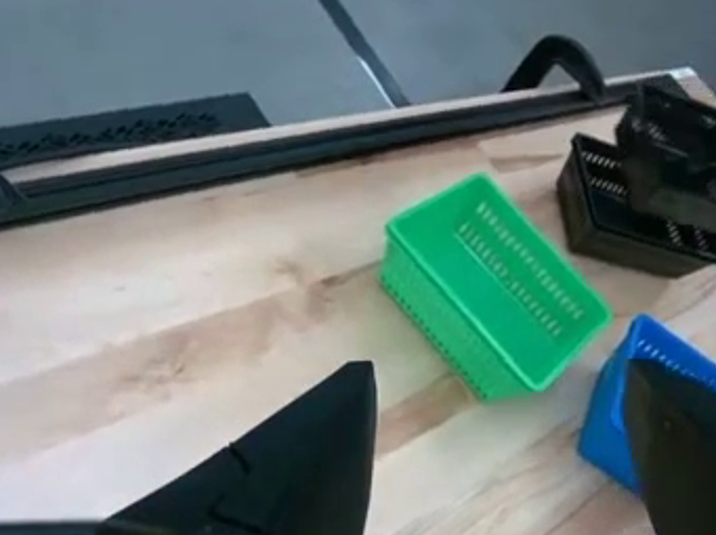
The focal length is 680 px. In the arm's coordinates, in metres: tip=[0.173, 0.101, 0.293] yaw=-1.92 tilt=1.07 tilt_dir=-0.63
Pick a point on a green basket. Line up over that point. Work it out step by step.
Green basket: pixel (502, 305)
Going straight down, the gripper lands: below the picture
Gap right in the picture ≈ 0.199 m
Gap up in the picture ≈ 0.264 m
Picture right, in the arm's axes = (cos(yaw), sin(yaw)) = (cos(-1.92), sin(-1.92)) = (-0.342, -0.940)
Picture up, in the arm's axes = (-sin(yaw), cos(yaw)) = (0.940, -0.342)
Move = gap right * picture right + gap up * picture up = 0.199 * (-0.342, -0.940) + 0.264 * (0.940, -0.342) = (0.180, -0.277) m
Goal = tip + move = (0.173, 0.101) + (0.180, -0.277) = (0.353, -0.176) m
Distance to move = sqrt(0.180^2 + (-0.277)^2) = 0.330 m
Lined up already (within 0.02 m)? 0.330 >= 0.02, so no
